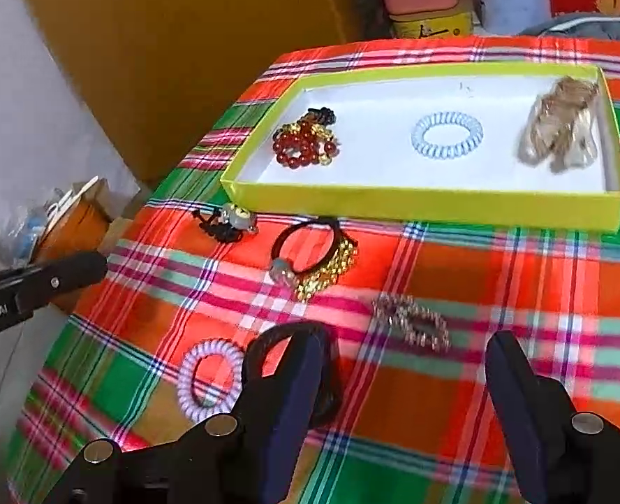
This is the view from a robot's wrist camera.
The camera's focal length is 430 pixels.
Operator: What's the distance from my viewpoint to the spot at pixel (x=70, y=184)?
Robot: Approximately 112.2 centimeters.
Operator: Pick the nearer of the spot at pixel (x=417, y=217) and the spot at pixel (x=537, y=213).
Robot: The spot at pixel (x=537, y=213).
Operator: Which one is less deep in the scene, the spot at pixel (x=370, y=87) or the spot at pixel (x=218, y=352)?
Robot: The spot at pixel (x=218, y=352).
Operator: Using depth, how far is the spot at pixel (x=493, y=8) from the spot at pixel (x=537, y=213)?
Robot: Approximately 92.8 centimeters.
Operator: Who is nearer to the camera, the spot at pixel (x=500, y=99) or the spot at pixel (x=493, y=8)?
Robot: The spot at pixel (x=500, y=99).
